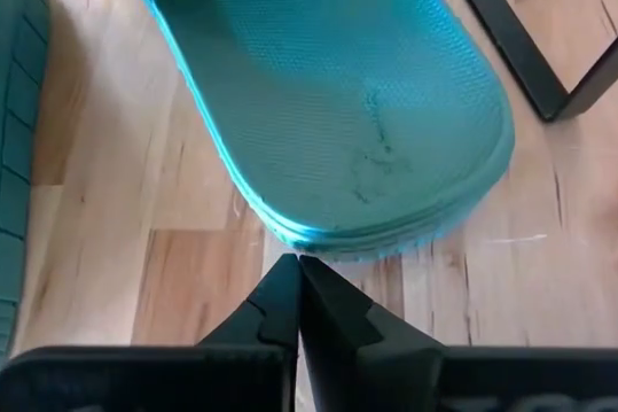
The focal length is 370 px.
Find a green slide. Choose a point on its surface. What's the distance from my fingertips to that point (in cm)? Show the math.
Where the fingertips would meet: pixel (304, 273), depth ≈ 11.0 cm
Green slide: pixel (359, 114), depth ≈ 12.6 cm
Forward = object depth - fingertip depth = 12.6 - 11.0 = 1.6 cm
Right of the fingertips ≈ 2.0 cm
Down from the fingertips ≈ -5.1 cm
Straight-line distance = √(forward² + right² + down²) = √(1.6² + 2.0² + (-5.1)²) = 5.7 cm
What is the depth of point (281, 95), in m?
0.133
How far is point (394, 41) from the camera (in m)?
0.133
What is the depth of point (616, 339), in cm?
9.7
